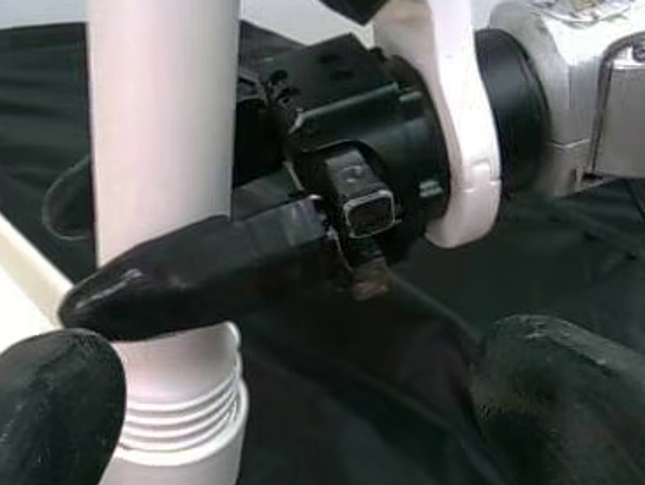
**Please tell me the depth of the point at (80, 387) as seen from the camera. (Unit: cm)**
8.1 centimetres

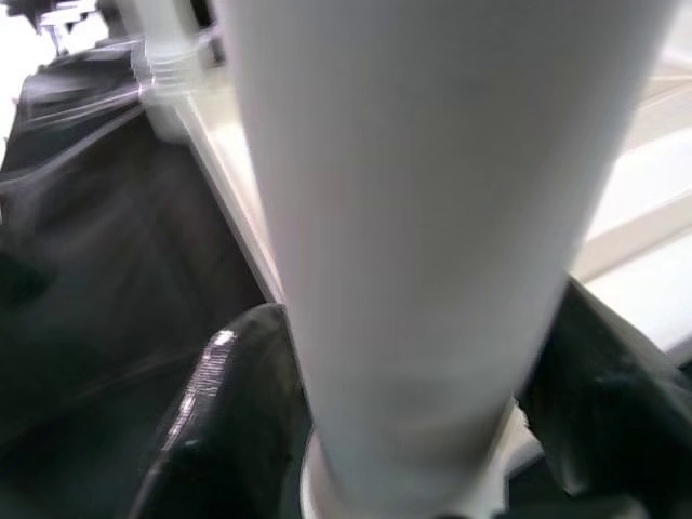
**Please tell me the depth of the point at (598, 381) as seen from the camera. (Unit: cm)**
5.9 centimetres

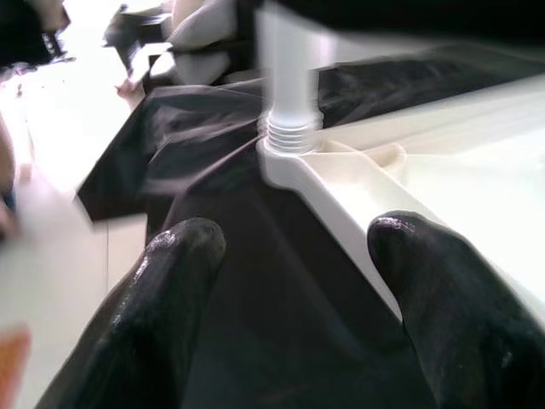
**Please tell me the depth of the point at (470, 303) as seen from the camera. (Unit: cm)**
6.2 centimetres

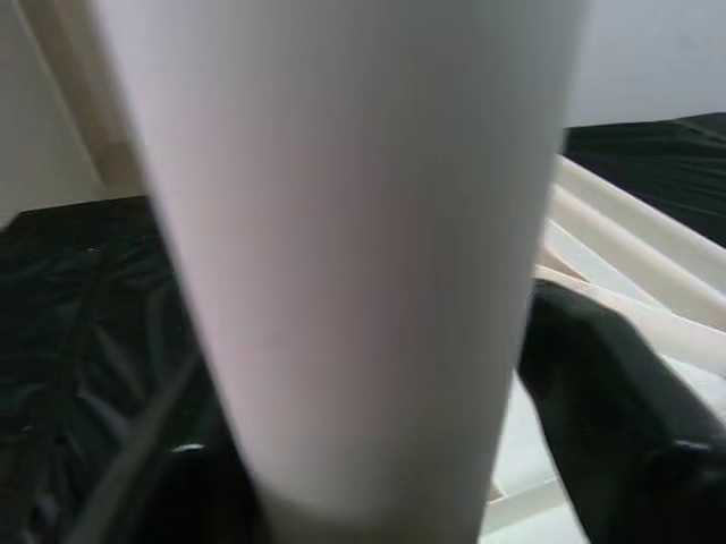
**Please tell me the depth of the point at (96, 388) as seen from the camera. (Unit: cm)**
29.6 centimetres

